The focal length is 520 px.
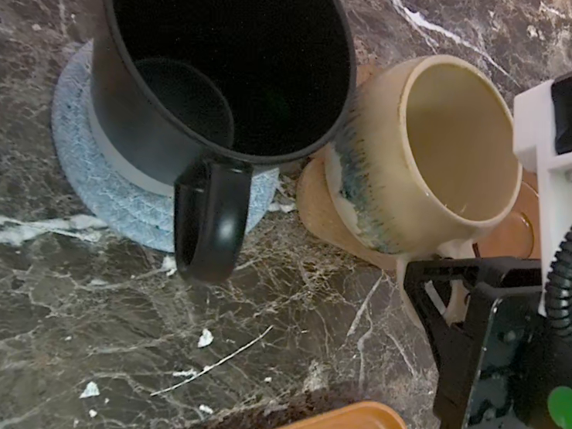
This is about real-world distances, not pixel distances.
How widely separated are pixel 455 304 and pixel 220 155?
134mm

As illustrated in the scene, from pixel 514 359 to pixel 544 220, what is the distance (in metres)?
0.05

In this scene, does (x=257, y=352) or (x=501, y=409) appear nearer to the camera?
(x=501, y=409)

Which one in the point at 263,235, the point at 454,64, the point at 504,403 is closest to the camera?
the point at 504,403

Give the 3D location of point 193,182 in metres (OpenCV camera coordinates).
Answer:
(-0.032, -0.010, 0.217)

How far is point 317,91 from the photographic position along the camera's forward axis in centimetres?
23.2

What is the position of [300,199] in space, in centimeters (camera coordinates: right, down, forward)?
(1.1, -0.8, 31.3)

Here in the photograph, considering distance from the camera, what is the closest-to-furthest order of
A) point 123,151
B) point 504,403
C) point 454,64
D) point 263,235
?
point 504,403, point 123,151, point 454,64, point 263,235

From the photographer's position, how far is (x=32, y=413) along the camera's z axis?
0.814ft

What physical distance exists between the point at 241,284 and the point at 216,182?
4.33 inches

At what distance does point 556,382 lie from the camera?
0.552 feet

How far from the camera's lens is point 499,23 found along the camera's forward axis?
0.44 m

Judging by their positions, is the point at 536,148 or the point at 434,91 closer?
the point at 536,148

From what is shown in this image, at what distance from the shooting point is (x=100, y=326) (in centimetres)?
26.5

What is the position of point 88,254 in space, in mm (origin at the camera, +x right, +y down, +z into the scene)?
(-83, 19, 269)

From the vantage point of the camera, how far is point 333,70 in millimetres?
225

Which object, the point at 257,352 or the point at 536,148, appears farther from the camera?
the point at 257,352

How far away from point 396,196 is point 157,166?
0.10m

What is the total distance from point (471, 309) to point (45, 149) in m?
0.20

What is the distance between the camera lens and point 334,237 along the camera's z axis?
0.32 meters

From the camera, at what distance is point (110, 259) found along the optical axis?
0.27 meters

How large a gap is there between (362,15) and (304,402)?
24.2cm

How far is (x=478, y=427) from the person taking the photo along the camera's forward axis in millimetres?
184
